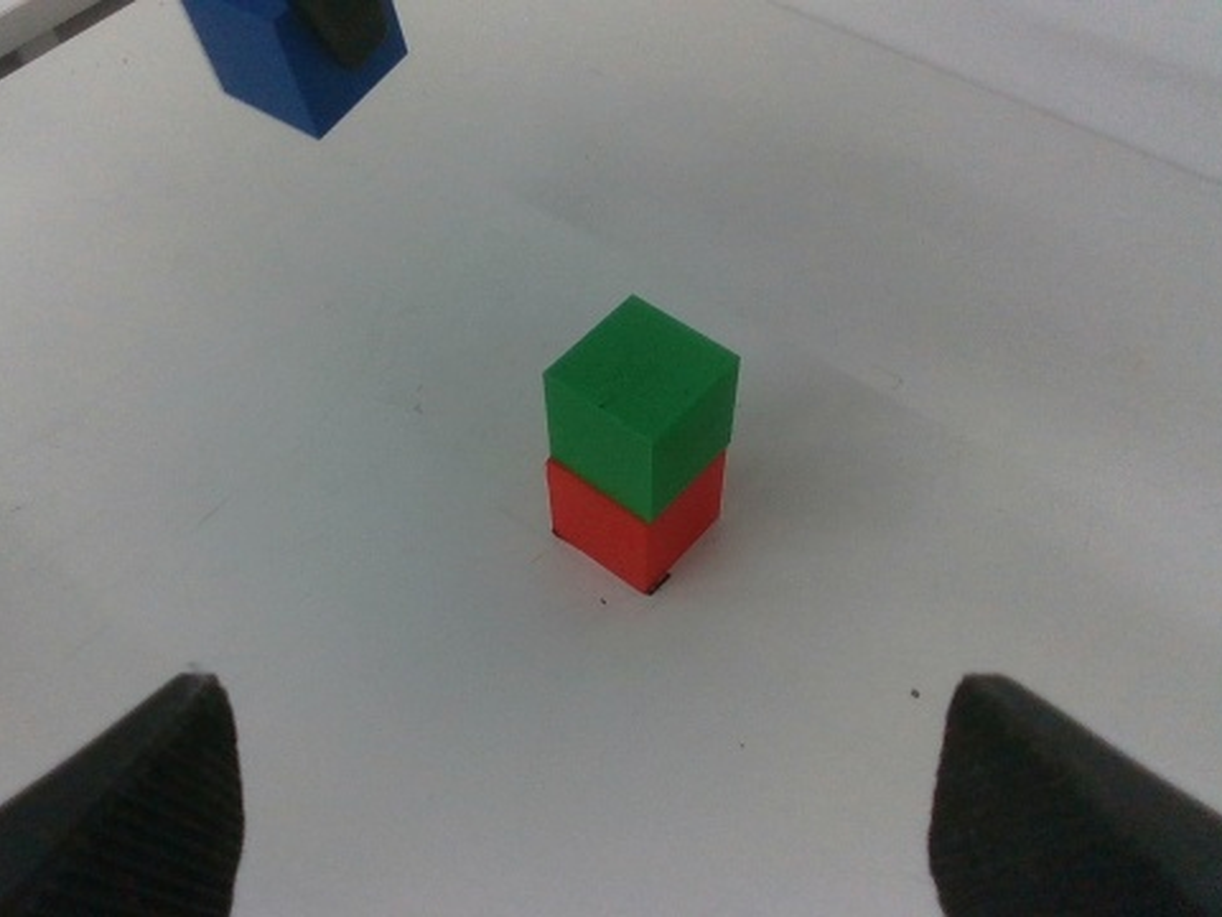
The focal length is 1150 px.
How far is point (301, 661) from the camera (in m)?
0.46
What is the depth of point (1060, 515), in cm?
47.3
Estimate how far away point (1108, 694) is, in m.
0.43
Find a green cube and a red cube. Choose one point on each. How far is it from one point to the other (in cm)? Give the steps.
Green cube: at (640, 396), depth ≈ 39.2 cm
Red cube: at (632, 526), depth ≈ 43.1 cm
Gap in the image plane ≈ 4.7 cm
Depth gap = 43.1 - 39.2 = 3.9 cm
Distance = √(gap in the image plane² + depth gap²) = √(4.7² + 3.9²) = 6.1 cm
